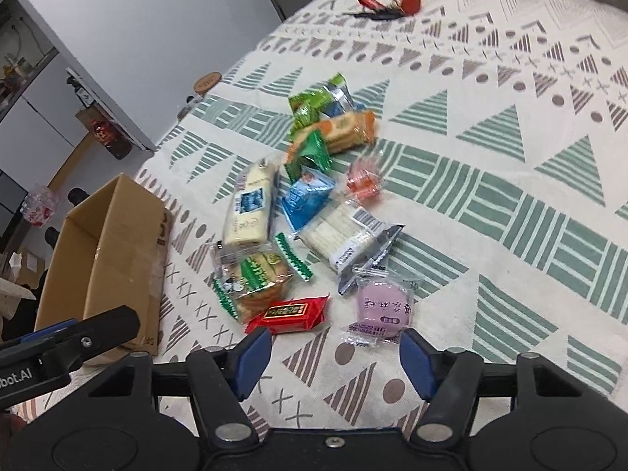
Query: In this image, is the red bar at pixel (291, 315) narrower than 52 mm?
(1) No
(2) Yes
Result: 2
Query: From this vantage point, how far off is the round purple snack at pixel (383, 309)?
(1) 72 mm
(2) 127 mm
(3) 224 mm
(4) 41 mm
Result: 3
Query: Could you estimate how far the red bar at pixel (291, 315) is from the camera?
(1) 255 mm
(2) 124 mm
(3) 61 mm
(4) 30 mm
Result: 1
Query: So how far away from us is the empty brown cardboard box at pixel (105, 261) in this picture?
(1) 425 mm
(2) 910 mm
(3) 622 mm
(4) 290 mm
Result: 4
